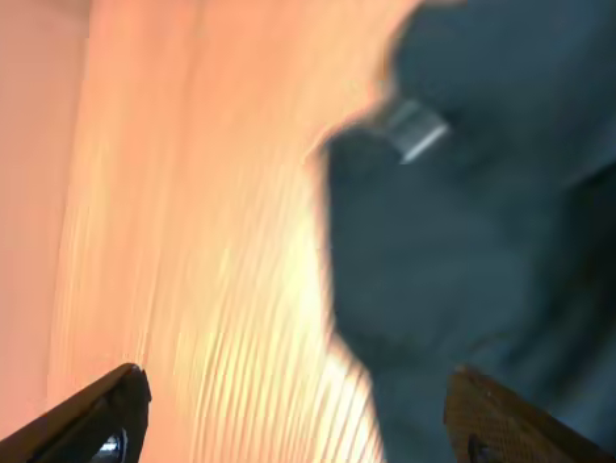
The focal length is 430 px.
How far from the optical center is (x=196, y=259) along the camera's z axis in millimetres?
401

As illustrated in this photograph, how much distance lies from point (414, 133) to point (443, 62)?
0.162ft

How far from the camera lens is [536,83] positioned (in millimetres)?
261

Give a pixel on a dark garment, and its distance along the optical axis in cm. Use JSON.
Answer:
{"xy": [537, 194], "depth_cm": 26.3}

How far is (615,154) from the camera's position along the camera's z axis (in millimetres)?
244

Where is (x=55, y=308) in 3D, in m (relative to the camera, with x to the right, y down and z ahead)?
(-0.314, 0.096, 0.517)

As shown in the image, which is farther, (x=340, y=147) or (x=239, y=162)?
(x=239, y=162)

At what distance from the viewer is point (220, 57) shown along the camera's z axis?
37.9 centimetres

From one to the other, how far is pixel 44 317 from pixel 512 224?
0.526m

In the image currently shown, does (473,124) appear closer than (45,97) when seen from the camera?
Yes

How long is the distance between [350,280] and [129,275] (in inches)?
10.01

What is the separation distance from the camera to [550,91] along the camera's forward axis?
0.258 meters

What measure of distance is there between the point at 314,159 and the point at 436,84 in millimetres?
104

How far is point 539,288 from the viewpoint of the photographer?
26.4 cm

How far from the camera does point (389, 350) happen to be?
1.025 ft

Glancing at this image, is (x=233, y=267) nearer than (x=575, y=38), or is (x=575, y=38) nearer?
(x=575, y=38)

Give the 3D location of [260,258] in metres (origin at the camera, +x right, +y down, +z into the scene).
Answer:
(-0.041, 0.023, 0.365)

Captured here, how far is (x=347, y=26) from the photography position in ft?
1.049
